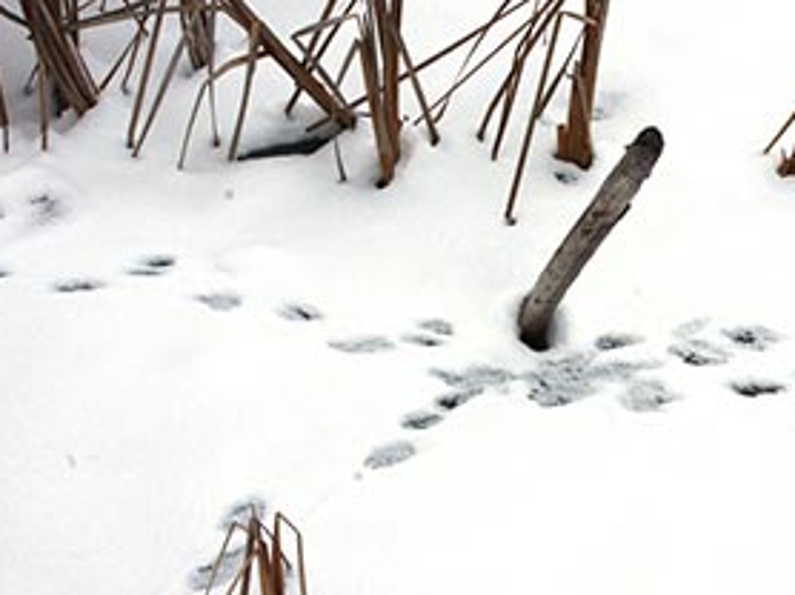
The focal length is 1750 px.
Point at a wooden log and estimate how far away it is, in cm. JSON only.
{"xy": [587, 235], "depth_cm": 308.3}
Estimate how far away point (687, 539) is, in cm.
279.3
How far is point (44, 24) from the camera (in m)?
3.571
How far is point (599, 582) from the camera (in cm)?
272.9
